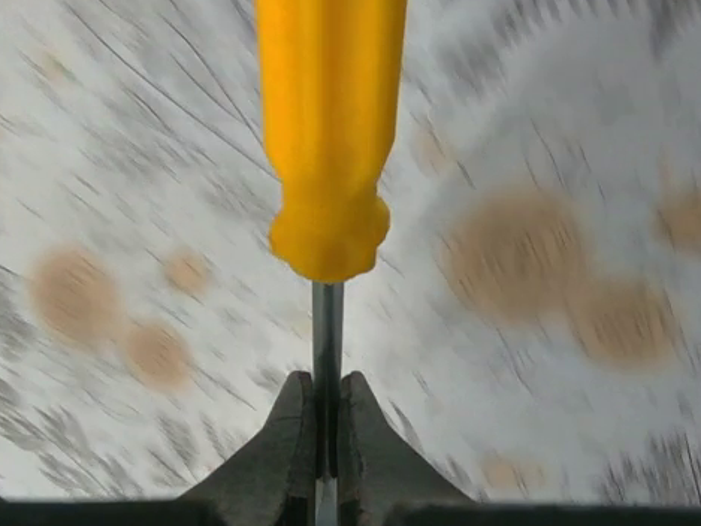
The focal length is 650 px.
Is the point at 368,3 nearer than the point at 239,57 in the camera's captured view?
Yes

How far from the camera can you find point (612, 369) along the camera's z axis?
0.701 feet

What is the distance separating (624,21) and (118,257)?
19.1 centimetres

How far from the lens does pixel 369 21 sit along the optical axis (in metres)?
0.074

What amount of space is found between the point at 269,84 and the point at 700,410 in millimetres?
192

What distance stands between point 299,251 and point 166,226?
16.1 centimetres

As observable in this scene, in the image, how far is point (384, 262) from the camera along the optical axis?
22.5 centimetres

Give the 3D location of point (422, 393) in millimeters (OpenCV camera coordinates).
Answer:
(25, 47, 230)

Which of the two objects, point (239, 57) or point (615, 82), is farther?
point (239, 57)

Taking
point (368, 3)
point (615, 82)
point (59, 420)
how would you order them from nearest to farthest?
1. point (368, 3)
2. point (615, 82)
3. point (59, 420)

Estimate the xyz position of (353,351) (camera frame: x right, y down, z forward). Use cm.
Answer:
(0.1, 3.2, 23.4)

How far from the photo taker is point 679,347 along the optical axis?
20.7 centimetres

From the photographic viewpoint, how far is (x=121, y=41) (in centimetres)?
23.2

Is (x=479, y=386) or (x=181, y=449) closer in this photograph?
(x=479, y=386)

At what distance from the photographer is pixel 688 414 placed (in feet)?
0.690

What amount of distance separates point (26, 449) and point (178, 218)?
0.134m

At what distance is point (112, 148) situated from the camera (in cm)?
24.1

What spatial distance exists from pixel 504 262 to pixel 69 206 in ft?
0.542

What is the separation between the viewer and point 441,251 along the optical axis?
0.220 m

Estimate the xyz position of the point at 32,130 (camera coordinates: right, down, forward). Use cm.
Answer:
(-12.2, -5.1, 24.7)

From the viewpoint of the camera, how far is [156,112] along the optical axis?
9.21 inches

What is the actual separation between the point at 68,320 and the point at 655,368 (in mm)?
221

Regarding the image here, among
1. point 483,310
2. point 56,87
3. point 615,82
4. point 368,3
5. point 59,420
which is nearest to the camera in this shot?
point 368,3
